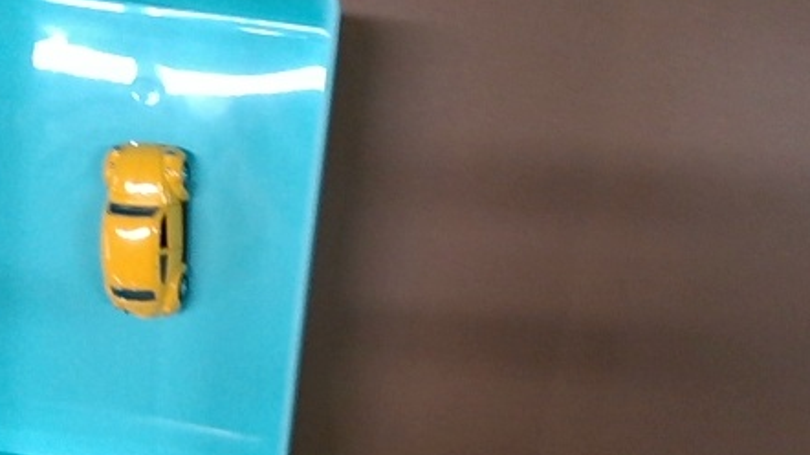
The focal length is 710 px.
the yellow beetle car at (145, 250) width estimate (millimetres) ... 46
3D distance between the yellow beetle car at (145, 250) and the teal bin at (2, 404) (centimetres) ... 16
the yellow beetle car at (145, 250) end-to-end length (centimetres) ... 10
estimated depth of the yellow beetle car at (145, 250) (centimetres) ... 41
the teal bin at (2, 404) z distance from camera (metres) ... 0.47
